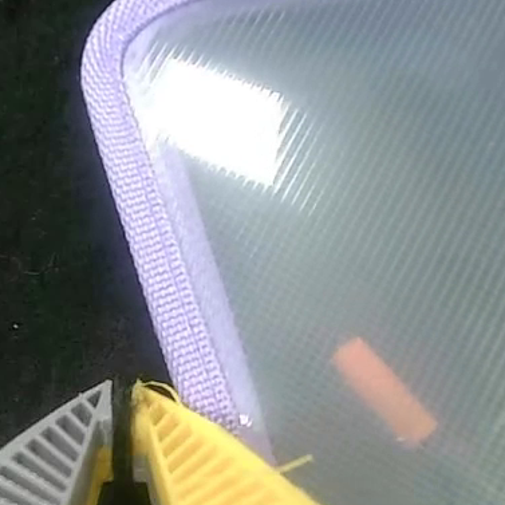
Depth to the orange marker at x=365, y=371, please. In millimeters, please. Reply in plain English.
The camera is separated from the orange marker at x=365, y=371 by 146 mm.

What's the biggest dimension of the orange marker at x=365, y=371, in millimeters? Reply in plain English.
The longest visible dimension of the orange marker at x=365, y=371 is 29 mm.

